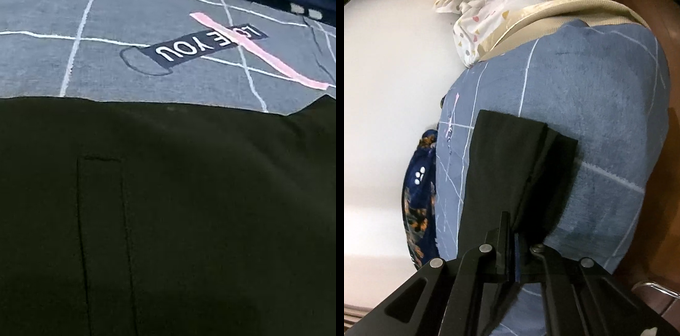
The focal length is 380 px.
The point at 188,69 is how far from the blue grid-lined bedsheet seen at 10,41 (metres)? About 0.123m.
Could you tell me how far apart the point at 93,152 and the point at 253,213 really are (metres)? About 0.070m.
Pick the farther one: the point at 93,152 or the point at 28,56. The point at 28,56.
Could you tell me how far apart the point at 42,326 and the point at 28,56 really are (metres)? About 0.180m.
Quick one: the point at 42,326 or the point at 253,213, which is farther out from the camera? The point at 253,213.
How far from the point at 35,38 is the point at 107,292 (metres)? About 0.196m.
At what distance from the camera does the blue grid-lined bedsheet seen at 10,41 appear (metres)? About 0.233m.
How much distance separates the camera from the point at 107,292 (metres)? About 0.115m.
